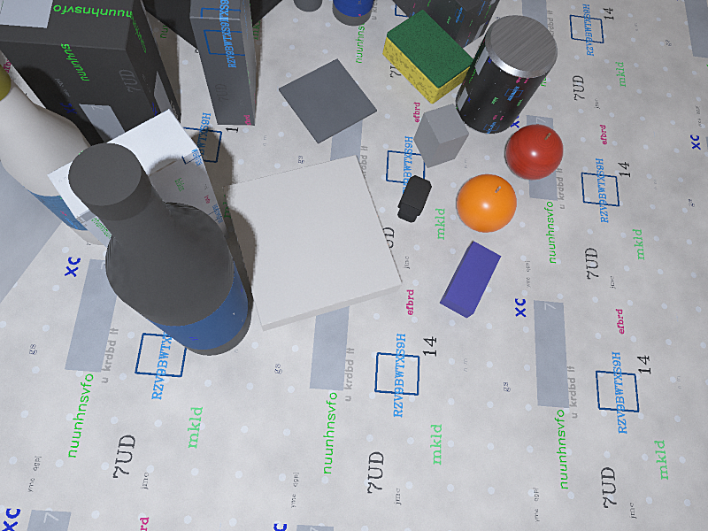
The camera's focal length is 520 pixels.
Operator: The box at [311, 242] from the sponge at [427, 56], distance?
Robot: 26 cm.
Operator: At what distance from the camera does the spot at pixel [138, 189] appear?
Robot: 23 cm.
Operator: The block at [470, 280]: more than 20 cm from the lens or not? Answer yes or no.
Robot: Yes.
Operator: What's the camera's distance to the box at [311, 242]?
Robot: 51 cm.
